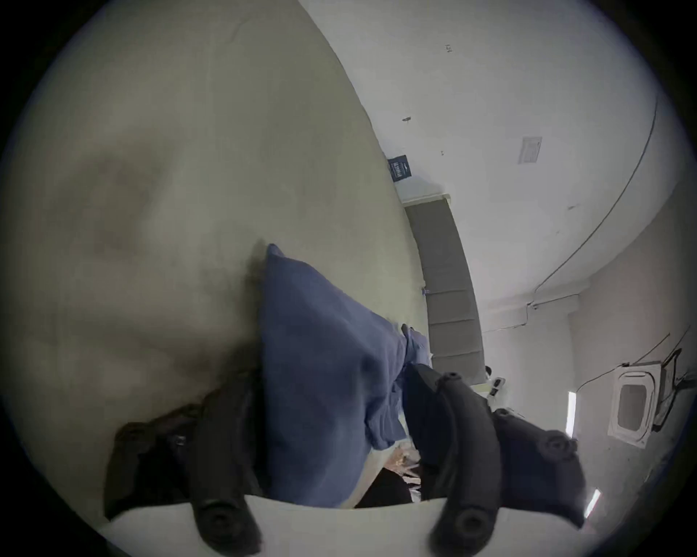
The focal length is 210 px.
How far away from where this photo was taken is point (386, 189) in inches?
25.90

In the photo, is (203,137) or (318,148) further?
(318,148)

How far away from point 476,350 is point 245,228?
106.5 centimetres

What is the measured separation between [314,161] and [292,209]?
0.078 m

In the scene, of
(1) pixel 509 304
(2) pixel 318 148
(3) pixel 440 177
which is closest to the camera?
(2) pixel 318 148

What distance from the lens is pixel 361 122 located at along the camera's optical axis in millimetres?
490

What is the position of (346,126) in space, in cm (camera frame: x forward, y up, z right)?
(31.4, 28.3, -0.5)

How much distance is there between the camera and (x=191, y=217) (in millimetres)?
64

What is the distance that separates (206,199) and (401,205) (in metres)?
1.154

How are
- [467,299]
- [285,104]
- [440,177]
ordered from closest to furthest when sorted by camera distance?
[285,104], [467,299], [440,177]

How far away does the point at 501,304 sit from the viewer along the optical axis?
290.3cm

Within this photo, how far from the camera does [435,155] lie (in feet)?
3.275

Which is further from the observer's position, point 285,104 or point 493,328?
point 493,328

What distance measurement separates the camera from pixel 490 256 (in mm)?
2077

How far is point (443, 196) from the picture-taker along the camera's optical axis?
123.7 centimetres

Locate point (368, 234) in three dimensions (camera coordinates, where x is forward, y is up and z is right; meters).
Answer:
(0.307, 0.068, 0.030)

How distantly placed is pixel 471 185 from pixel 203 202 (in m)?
1.565

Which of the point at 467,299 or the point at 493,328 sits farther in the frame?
the point at 493,328

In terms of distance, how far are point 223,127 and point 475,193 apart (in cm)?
161.9

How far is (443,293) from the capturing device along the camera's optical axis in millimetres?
1002

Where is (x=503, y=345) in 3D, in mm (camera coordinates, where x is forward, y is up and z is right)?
(3080, -1259, 2946)

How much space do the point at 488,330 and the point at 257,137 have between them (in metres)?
4.168

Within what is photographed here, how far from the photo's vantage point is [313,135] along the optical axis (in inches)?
6.97
